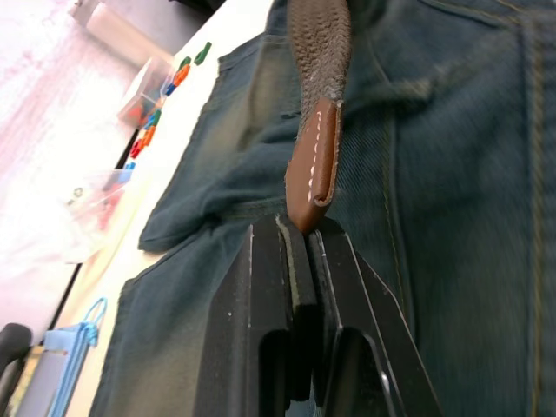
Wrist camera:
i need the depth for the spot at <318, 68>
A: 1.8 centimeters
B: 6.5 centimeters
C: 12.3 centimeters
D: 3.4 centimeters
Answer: C: 12.3 centimeters
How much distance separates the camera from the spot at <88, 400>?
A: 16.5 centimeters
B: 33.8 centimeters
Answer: B: 33.8 centimeters
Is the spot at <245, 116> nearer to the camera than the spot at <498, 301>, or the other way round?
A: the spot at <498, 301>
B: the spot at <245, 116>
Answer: A: the spot at <498, 301>
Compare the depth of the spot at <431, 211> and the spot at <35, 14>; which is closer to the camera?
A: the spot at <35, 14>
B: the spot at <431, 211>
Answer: B: the spot at <431, 211>
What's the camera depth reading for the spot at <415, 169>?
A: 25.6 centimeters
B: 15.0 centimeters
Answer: B: 15.0 centimeters
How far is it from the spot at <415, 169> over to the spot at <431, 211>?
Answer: 2.1 centimeters
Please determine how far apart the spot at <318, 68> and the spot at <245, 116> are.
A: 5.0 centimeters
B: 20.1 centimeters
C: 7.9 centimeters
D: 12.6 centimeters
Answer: B: 20.1 centimeters
